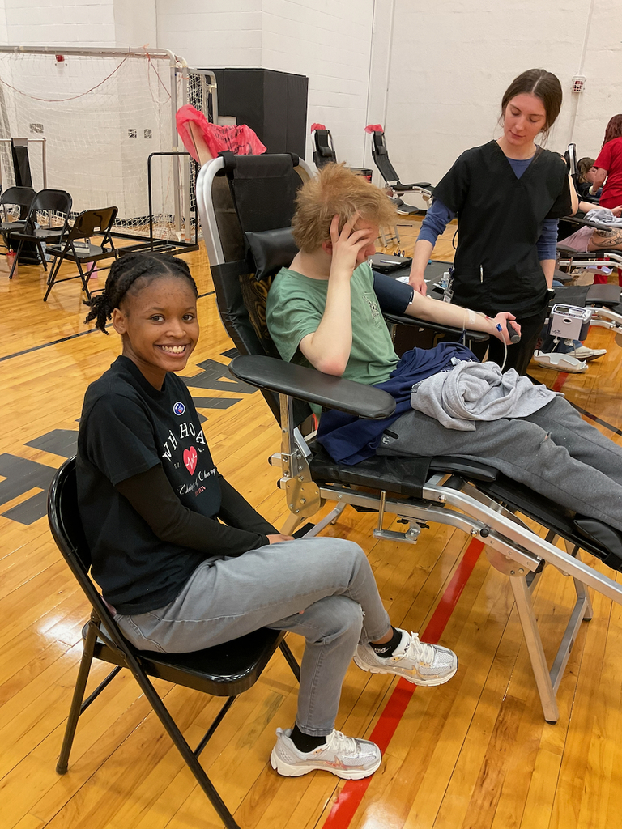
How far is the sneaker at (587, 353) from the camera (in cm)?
473.0
